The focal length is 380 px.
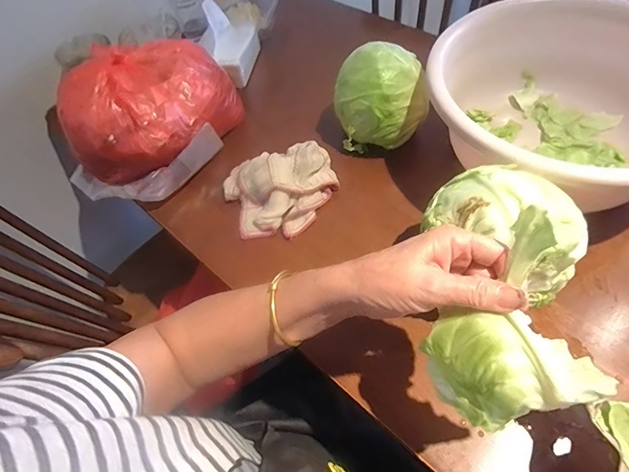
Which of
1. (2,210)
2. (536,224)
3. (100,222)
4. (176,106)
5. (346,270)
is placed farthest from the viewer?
(100,222)

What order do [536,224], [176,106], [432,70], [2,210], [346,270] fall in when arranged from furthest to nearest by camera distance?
[2,210] > [176,106] > [432,70] > [346,270] > [536,224]

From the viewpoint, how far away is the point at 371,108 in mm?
482

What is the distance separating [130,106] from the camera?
49.3cm

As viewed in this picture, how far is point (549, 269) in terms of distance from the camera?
315 mm

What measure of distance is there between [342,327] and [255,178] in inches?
8.98

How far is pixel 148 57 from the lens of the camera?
0.526 m

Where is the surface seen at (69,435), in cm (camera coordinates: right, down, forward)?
(-12.7, 10.5, 20.8)

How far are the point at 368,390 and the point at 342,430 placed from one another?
8.90 inches

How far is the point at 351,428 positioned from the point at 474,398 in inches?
14.18

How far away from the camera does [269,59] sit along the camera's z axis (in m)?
0.760

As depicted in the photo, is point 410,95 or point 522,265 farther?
point 410,95

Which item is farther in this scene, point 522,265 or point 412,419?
point 412,419

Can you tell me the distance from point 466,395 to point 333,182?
1.072ft

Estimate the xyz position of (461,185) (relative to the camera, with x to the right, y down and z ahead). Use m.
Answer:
(0.139, -0.047, 0.343)

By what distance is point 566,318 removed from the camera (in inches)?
14.79

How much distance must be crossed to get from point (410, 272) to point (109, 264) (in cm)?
95.0

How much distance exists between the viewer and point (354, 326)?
1.339 ft

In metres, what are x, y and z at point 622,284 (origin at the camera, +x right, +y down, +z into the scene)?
(0.342, 0.054, 0.390)

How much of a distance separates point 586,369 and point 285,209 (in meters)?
0.374

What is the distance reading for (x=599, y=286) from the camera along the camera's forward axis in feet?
1.287

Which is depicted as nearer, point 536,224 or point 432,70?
point 536,224

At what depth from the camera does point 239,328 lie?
12.70 inches
